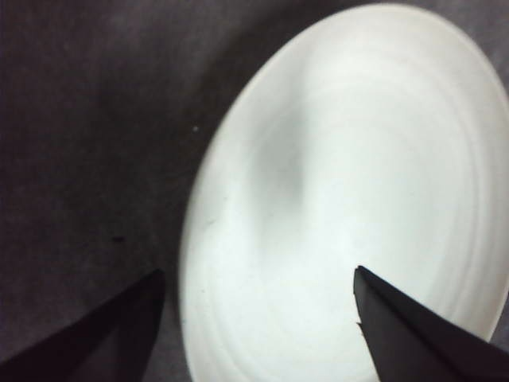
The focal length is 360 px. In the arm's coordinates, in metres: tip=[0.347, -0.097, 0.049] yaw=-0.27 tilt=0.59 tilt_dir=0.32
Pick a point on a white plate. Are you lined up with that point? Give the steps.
White plate: pixel (359, 151)
Spot straight below the gripper: (229, 261)
Error right in the image ≈ 0.069 m
Error up in the image ≈ 0.047 m
Image right, in the arm's axes = (cos(yaw), sin(yaw)) = (cos(-0.27), sin(-0.27)) = (0.964, -0.267)
Image up, in the arm's axes = (-sin(yaw), cos(yaw)) = (0.267, 0.964)
Move = error right × image right + error up × image up = 0.069 × (0.964, -0.267) + 0.047 × (0.267, 0.964) = (0.079, 0.027) m
New position = tip + move = (0.347, -0.097) + (0.079, 0.027) = (0.426, -0.070) m
Distance to move = √(0.079² + 0.027²) = 0.083 m
Lined up (within 0.02 m)? 0.083 ≥ 0.02, so no
